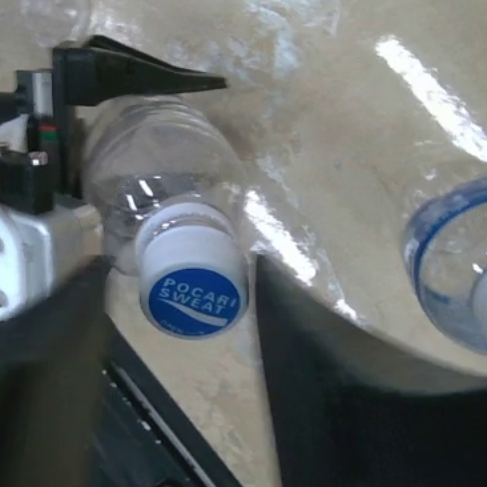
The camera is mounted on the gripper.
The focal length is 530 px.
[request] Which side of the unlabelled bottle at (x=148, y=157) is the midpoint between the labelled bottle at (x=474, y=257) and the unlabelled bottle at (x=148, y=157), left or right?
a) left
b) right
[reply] b)
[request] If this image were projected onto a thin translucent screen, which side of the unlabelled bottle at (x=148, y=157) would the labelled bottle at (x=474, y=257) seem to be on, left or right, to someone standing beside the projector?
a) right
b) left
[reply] a)
